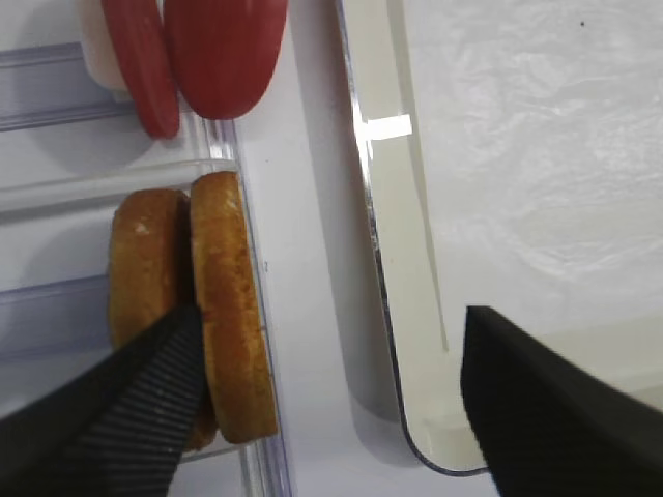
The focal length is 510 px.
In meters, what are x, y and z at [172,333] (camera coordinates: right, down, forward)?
(-0.032, 0.021, 0.100)

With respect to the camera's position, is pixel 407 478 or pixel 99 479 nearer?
pixel 99 479

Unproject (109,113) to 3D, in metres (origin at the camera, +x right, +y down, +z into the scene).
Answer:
(-0.105, -0.053, 0.241)

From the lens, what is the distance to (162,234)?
0.512 ft

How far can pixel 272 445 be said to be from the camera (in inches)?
9.94

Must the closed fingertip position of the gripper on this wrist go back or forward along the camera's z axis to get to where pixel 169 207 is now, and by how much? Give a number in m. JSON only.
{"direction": "forward", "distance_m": 0.043}

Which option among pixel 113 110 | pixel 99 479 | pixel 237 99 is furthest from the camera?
pixel 113 110

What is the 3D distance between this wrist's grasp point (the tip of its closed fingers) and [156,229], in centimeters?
7.1

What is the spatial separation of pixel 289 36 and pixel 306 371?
0.542 feet

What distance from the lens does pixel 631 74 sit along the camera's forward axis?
0.264 metres

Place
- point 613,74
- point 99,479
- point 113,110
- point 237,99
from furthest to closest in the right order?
point 613,74 → point 113,110 → point 237,99 → point 99,479

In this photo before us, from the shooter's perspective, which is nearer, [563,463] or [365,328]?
[563,463]

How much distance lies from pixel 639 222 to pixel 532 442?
0.226m

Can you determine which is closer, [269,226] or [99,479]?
[99,479]

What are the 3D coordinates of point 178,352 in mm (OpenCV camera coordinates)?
(-31, 25, 102)

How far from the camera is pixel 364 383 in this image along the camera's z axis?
257 millimetres

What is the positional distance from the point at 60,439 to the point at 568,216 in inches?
10.00

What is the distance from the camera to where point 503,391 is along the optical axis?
9.6 cm

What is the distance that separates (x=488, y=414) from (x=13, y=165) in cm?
23.3

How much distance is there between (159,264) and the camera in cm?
15.2

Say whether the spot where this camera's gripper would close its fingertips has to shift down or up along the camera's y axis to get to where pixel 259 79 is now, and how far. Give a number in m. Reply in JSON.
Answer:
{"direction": "up", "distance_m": 0.083}

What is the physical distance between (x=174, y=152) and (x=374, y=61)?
4.21 inches

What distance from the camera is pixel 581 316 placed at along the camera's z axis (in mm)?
266

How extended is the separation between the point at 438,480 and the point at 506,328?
19.4cm

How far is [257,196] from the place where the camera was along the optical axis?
249 millimetres

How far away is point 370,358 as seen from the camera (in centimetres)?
25.7

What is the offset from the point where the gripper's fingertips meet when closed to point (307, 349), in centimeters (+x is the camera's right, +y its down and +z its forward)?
(-1.4, 3.4, 13.3)
